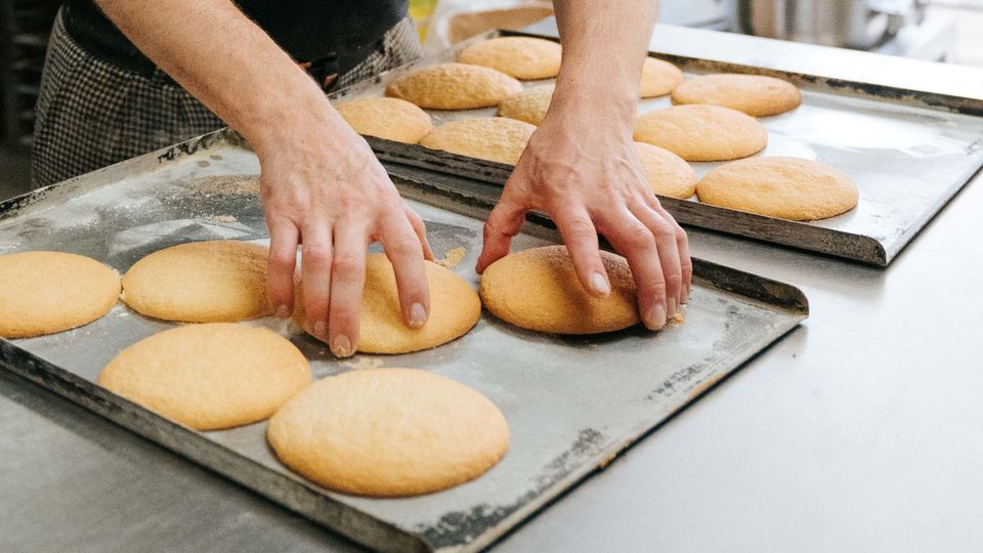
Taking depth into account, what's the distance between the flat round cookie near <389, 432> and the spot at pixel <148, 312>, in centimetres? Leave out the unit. 23.9
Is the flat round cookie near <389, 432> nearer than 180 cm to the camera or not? Yes
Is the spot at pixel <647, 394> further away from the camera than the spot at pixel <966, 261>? No
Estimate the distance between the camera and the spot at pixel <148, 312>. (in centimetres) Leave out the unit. 101.0
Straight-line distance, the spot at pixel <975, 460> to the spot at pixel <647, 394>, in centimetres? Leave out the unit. 19.1
